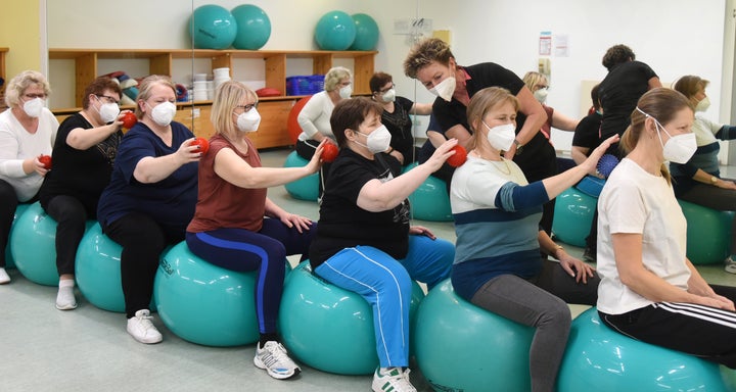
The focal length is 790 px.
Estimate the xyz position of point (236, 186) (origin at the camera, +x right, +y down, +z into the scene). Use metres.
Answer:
(-0.54, -0.04, 3.22)

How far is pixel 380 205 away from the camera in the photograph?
2770 mm

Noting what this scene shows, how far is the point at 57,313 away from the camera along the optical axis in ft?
12.5

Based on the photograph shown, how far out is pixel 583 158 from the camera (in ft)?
15.9

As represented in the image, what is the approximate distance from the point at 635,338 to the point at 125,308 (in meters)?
2.36

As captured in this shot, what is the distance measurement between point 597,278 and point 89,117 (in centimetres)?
260

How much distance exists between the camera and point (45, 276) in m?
4.16

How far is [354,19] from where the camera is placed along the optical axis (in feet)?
17.3

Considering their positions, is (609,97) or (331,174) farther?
(609,97)

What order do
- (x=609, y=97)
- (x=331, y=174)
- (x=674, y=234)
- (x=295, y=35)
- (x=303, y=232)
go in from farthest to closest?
(x=295, y=35), (x=609, y=97), (x=303, y=232), (x=331, y=174), (x=674, y=234)

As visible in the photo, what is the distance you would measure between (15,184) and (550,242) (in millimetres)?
2995

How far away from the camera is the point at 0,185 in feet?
14.1

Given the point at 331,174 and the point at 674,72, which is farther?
the point at 674,72

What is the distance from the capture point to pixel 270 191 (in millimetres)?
6598

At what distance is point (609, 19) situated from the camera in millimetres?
5613

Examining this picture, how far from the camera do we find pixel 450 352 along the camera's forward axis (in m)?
2.66

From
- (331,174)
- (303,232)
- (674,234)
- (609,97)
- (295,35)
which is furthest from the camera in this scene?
(295,35)

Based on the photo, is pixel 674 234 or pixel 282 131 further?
pixel 282 131

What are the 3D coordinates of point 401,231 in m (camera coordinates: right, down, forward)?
(0.13, 0.14, 3.08)

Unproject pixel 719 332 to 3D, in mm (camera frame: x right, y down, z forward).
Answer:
(1008, 392, 2258)

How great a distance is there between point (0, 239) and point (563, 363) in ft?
10.6

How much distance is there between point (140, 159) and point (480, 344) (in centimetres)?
172

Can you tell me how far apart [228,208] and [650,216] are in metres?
1.68
